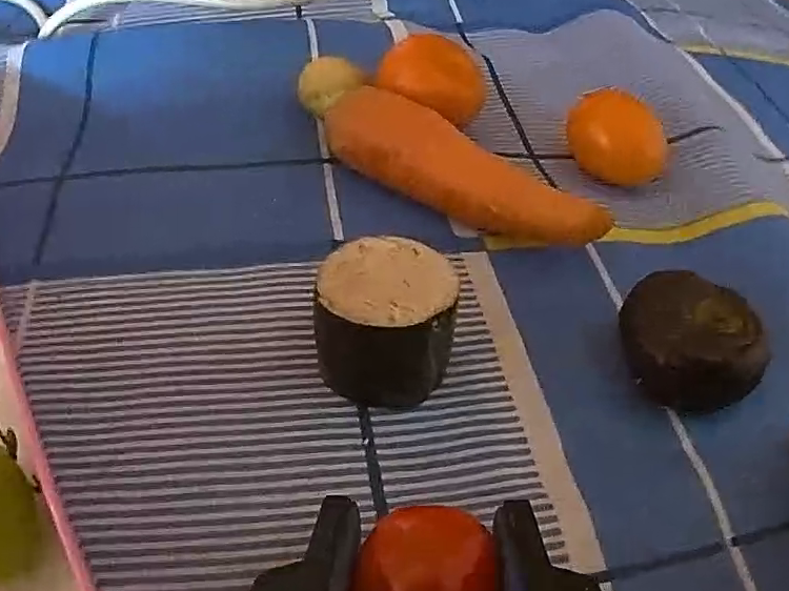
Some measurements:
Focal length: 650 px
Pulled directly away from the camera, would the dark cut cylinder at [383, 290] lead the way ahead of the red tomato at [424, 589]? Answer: Yes
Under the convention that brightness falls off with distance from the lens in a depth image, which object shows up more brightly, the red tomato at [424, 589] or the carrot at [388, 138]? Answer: The red tomato
